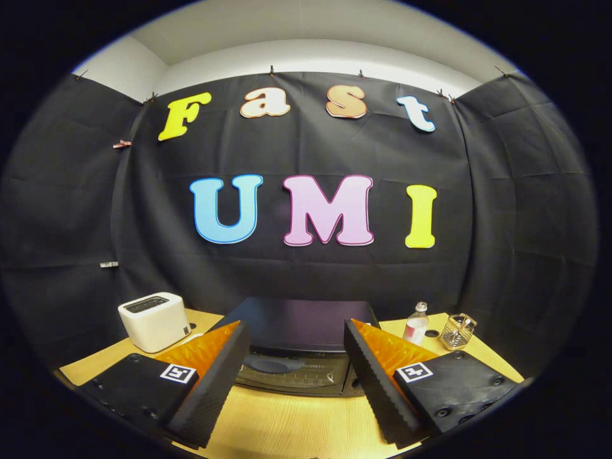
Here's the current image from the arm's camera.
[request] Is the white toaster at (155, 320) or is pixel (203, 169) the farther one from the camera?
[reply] pixel (203, 169)
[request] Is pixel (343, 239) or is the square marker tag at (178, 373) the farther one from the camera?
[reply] pixel (343, 239)
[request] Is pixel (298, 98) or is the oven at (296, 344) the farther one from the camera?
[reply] pixel (298, 98)
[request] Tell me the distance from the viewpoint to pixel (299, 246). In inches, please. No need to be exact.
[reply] approximately 32 in
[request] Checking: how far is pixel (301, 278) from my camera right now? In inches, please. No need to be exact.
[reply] approximately 32 in
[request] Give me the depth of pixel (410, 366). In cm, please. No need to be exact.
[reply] approximately 6 cm
